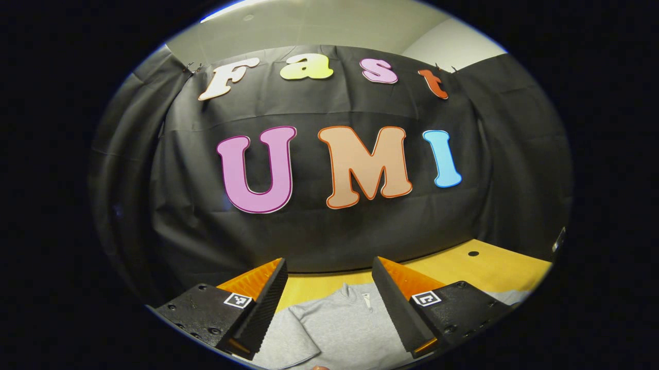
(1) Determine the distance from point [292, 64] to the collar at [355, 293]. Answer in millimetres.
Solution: 1041 millimetres
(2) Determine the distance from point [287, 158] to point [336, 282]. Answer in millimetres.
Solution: 515 millimetres
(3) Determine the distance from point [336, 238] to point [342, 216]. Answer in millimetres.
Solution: 89 millimetres
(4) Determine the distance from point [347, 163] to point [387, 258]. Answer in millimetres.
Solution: 428 millimetres
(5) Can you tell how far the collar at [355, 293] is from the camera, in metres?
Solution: 0.404 metres
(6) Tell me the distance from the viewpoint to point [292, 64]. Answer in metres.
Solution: 0.533 metres
